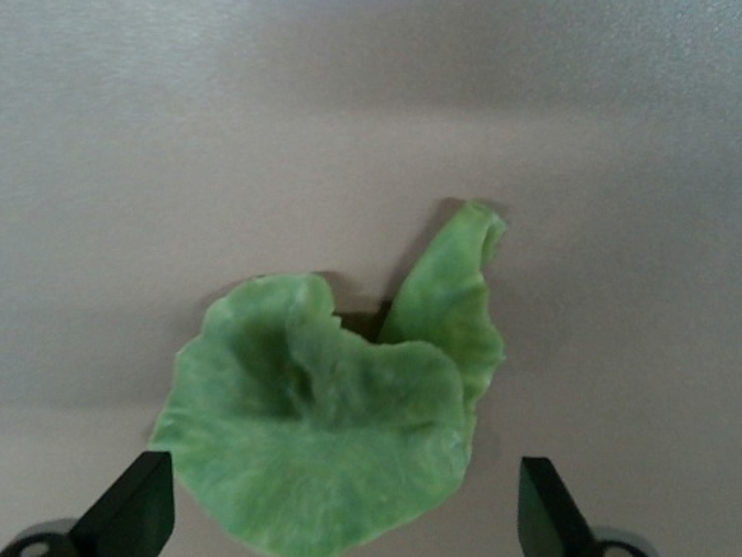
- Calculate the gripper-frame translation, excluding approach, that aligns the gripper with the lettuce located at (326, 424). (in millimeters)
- Along its own axes, the gripper should go toward the lettuce located at (326, 424) by 7 mm left and 13 mm up.
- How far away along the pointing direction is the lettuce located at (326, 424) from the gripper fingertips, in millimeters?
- Moving straight along its axis, the tool tip reaches the level of the lettuce located at (326, 424) after 13 mm.
